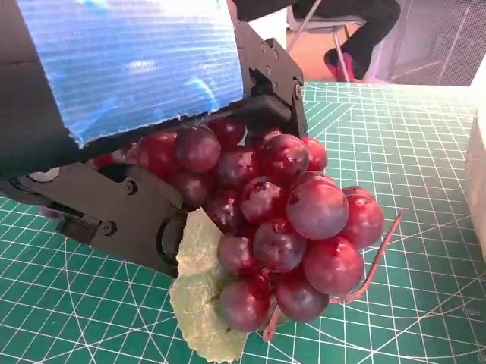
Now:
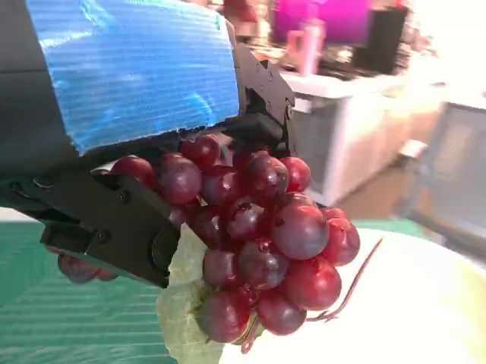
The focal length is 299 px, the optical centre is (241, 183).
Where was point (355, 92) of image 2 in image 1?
out of view
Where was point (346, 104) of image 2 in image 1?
out of view
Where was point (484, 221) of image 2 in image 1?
out of view
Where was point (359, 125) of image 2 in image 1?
out of view
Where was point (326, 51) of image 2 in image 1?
out of view
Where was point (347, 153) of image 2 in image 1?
out of view
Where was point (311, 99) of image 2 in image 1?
out of view
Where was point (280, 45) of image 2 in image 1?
out of view
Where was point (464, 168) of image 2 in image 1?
out of view
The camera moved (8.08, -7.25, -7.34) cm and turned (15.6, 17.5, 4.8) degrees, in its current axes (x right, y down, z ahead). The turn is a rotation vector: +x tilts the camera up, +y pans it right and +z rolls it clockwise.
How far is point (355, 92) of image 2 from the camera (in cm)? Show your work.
Same point in image 1: out of view, so can't triangulate
Depth by eye ≈ 182.4 cm
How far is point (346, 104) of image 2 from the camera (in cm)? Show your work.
Same point in image 1: out of view, so can't triangulate
Depth by eye ≈ 181.4 cm
